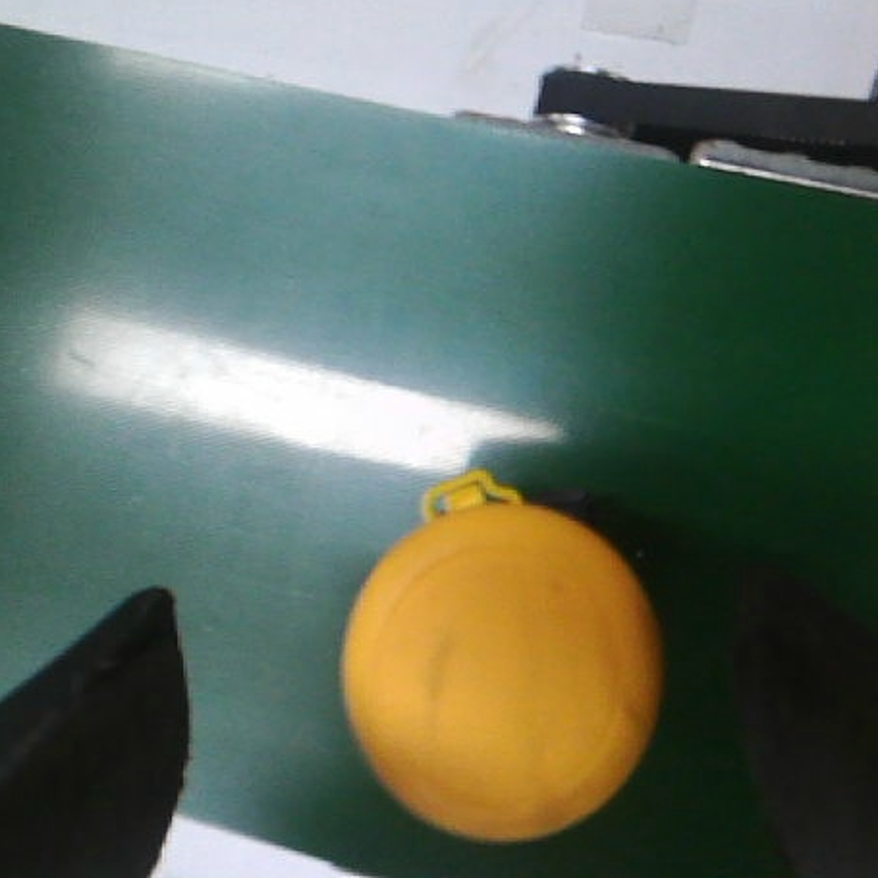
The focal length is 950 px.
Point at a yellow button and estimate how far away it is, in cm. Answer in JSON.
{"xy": [502, 672], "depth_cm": 13.0}
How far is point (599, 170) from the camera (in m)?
0.20
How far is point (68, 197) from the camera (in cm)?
20.7
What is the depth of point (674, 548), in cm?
18.5
